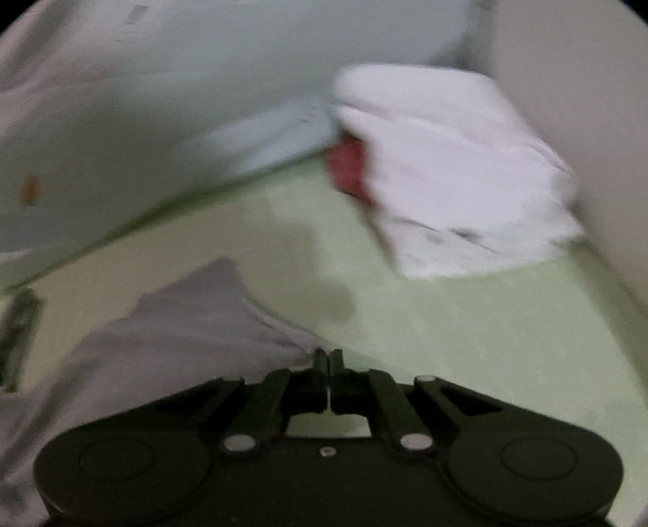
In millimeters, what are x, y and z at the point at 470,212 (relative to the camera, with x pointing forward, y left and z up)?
(245, -125, 64)

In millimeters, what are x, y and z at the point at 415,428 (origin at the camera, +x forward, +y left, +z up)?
(61, -19, -33)

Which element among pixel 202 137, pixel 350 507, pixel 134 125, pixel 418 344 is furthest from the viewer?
pixel 202 137

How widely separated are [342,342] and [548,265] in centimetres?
24.2

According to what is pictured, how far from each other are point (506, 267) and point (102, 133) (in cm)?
52.6

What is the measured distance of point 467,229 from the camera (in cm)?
27.4

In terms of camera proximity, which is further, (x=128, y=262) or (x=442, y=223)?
(x=128, y=262)

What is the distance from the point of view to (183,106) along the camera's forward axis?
31.6 centimetres

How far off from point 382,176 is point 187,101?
27.9 centimetres

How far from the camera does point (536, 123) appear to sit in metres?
0.305

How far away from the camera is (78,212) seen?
1.126ft

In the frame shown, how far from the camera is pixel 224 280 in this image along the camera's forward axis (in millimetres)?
278

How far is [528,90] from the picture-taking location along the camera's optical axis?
0.976 ft

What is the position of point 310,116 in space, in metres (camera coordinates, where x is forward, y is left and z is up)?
(0.412, 0.034, 0.257)

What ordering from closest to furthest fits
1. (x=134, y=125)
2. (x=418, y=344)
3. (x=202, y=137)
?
(x=418, y=344), (x=134, y=125), (x=202, y=137)

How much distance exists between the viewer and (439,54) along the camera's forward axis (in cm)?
35.6

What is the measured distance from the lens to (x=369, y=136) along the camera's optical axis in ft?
0.972

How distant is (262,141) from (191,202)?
143 mm

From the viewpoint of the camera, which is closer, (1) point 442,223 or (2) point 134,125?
(1) point 442,223

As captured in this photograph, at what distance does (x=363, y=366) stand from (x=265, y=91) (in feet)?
1.237

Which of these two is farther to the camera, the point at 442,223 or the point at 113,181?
the point at 113,181

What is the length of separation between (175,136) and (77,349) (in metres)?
0.306

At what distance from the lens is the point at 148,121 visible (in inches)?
12.08
